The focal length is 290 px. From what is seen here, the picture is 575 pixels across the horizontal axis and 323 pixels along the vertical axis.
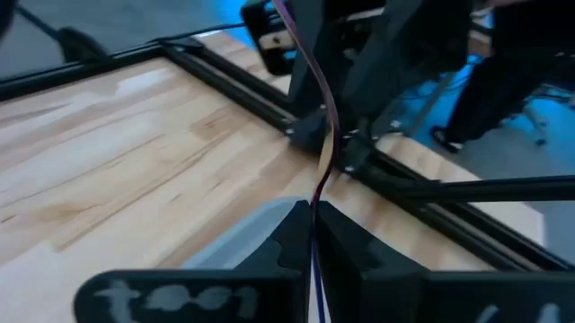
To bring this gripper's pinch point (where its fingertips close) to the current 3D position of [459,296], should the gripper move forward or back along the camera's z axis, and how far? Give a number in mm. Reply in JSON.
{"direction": "back", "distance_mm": 73}

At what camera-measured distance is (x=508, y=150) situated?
7.871ft

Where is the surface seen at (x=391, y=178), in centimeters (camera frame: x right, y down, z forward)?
(14.9, 2.2, 42.5)

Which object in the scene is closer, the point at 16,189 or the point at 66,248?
the point at 66,248

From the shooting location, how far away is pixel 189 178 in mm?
371

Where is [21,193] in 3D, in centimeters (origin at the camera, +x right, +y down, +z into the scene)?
(-28.3, 3.1, 30.4)

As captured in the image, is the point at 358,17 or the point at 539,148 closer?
the point at 358,17

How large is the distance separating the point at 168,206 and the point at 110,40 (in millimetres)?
2383

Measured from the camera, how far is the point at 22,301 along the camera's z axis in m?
0.241

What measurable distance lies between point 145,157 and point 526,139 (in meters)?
3.262

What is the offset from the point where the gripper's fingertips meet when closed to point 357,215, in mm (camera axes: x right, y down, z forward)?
(82, 51, 286)

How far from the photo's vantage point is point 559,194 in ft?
0.998

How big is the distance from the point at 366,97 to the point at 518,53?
9.5cm

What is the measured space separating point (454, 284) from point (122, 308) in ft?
0.136

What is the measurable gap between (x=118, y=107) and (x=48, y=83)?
0.101 meters

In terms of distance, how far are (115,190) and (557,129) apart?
3.920 meters

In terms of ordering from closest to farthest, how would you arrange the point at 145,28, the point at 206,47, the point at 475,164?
the point at 206,47 < the point at 475,164 < the point at 145,28

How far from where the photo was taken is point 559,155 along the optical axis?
2.569 meters

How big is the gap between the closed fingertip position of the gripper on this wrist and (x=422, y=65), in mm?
94

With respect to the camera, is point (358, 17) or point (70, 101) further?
point (70, 101)

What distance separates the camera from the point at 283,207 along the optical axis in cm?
36.1

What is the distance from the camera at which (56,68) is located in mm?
432

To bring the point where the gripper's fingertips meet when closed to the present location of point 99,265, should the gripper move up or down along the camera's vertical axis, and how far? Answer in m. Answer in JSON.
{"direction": "down", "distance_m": 0.077}

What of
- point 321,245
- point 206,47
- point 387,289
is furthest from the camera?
point 206,47

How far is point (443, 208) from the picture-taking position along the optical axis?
42.9cm

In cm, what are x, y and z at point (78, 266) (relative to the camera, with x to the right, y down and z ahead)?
(-19.7, 9.5, 27.0)

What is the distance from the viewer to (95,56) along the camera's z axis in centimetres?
46.6
